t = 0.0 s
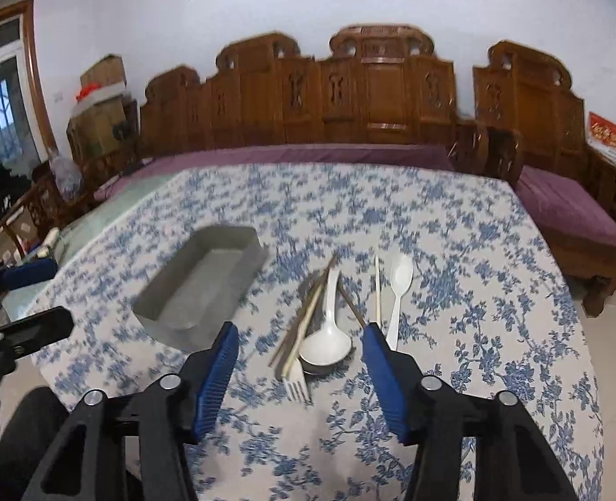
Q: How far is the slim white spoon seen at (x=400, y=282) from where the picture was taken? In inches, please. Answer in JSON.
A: {"answer_in": 14}
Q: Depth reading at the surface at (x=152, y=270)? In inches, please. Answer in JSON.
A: {"answer_in": 18}
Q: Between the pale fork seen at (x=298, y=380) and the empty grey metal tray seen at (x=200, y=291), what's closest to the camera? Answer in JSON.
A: {"answer": "pale fork"}
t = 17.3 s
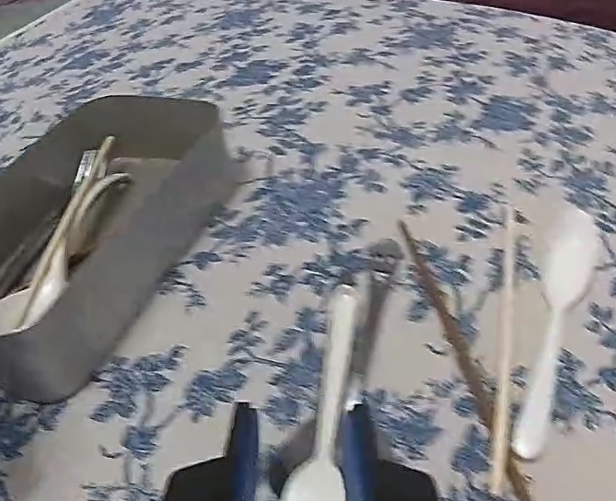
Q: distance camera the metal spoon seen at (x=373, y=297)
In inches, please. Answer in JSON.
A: {"answer_in": 12}
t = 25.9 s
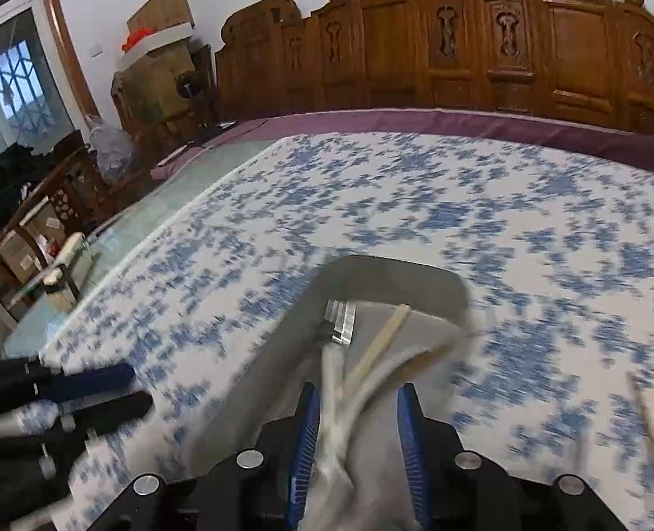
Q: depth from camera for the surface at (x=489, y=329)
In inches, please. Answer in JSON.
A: {"answer_in": 10}
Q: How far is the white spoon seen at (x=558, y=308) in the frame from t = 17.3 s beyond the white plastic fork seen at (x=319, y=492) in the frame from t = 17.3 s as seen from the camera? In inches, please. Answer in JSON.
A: {"answer_in": 3}
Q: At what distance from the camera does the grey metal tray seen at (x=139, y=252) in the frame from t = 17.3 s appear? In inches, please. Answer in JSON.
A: {"answer_in": 11}
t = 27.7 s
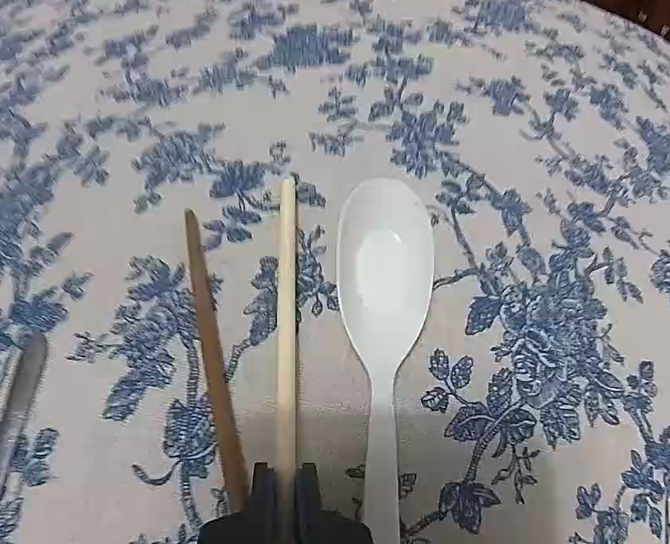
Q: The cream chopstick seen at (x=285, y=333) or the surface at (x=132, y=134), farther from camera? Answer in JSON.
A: {"answer": "surface at (x=132, y=134)"}
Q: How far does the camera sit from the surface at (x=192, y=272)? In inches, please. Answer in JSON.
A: {"answer_in": 6}
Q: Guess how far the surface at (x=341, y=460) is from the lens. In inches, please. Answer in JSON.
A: {"answer_in": 5}
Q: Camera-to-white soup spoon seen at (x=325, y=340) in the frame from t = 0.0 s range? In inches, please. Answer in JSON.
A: {"answer_in": 11}
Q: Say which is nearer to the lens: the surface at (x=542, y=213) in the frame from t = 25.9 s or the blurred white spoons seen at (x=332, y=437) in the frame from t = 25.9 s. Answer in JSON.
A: {"answer": "blurred white spoons seen at (x=332, y=437) in the frame from t = 25.9 s"}
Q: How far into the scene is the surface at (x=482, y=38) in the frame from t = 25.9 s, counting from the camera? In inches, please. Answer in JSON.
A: {"answer_in": 36}
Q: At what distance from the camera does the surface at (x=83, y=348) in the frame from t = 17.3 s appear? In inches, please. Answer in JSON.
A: {"answer_in": 10}
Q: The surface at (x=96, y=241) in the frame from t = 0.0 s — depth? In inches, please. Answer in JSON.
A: {"answer_in": 24}
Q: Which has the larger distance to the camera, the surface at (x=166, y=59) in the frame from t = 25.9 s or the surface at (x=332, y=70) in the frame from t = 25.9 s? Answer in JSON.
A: {"answer": "surface at (x=166, y=59) in the frame from t = 25.9 s"}
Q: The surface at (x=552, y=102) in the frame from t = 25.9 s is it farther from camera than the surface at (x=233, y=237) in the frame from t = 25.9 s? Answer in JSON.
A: {"answer": true}
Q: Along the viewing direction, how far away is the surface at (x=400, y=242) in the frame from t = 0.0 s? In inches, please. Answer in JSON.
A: {"answer_in": 17}
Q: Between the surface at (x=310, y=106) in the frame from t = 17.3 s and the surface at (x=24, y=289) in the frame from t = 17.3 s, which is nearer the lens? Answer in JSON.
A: {"answer": "surface at (x=24, y=289) in the frame from t = 17.3 s"}
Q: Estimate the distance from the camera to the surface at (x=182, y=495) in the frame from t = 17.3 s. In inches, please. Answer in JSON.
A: {"answer_in": 3}
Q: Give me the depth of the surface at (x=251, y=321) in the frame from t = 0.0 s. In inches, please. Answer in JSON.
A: {"answer_in": 14}
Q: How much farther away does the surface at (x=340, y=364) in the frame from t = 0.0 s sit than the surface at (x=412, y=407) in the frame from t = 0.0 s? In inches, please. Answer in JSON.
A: {"answer_in": 8}
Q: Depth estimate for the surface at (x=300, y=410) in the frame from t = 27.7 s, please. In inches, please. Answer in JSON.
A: {"answer_in": 5}
